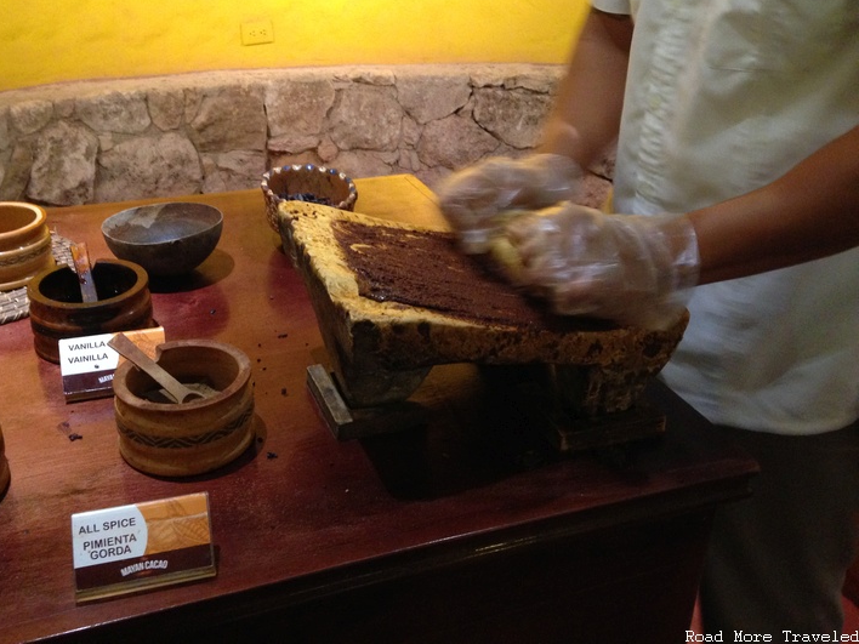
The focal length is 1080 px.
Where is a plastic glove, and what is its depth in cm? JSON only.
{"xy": [602, 263], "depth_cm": 90.9}
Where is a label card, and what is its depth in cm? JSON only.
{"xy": [142, 546], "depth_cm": 86.8}
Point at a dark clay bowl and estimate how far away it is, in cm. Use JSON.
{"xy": [164, 235], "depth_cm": 141.6}
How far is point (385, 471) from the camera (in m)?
0.99
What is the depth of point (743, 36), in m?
1.03
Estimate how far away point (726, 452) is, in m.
1.02
